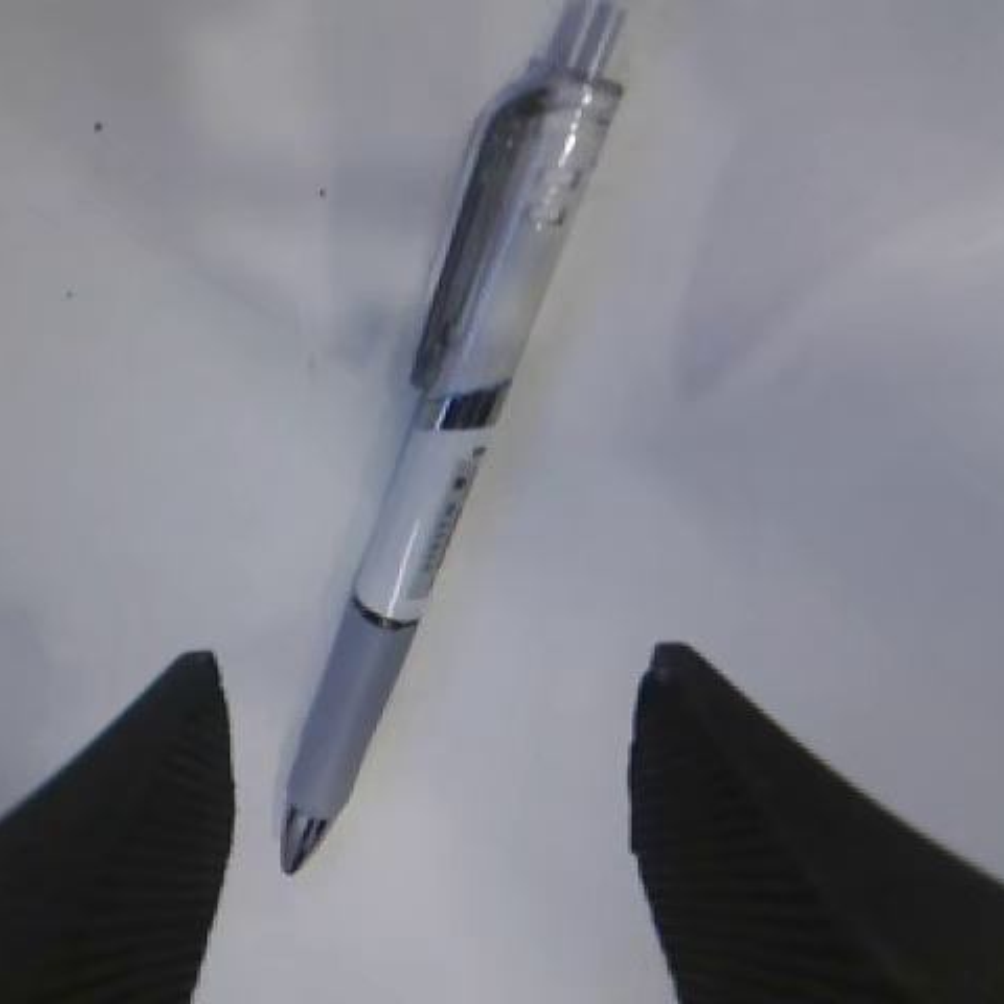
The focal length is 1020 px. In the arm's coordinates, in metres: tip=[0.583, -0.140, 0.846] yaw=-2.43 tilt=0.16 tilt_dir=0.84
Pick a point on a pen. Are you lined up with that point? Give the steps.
Pen: pixel (538, 137)
Spot straight below the gripper: (459, 517)
Offset right in the picture: about 0.009 m
Offset up in the picture: about 0.055 m
Picture right, in the arm's axes = (cos(yaw), sin(yaw)) = (cos(-2.43), sin(-2.43)) = (-0.757, -0.653)
Picture up, in the arm's axes = (-sin(yaw), cos(yaw)) = (0.653, -0.757)
Move = offset right * picture right + offset up * picture up = 0.009 * (-0.757, -0.653) + 0.055 * (0.653, -0.757) = (0.029, -0.048) m
New position = tip + move = (0.583, -0.140) + (0.029, -0.048) = (0.612, -0.188) m
Distance to move = sqrt(0.029^2 + (-0.048)^2) = 0.056 m
Lined up (within 0.02 m)? 0.056 >= 0.02, so no
